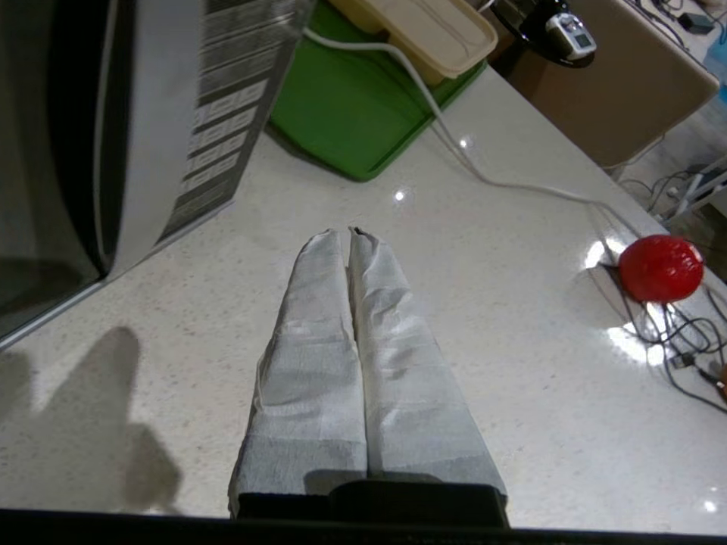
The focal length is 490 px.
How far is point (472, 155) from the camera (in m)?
0.556
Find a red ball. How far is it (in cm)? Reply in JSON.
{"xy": [660, 263], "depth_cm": 52.5}
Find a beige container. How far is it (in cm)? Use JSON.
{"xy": [444, 36], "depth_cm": 57.4}
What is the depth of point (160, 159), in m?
0.203
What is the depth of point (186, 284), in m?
0.354
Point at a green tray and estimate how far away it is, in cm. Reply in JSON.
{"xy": [351, 114], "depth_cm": 50.1}
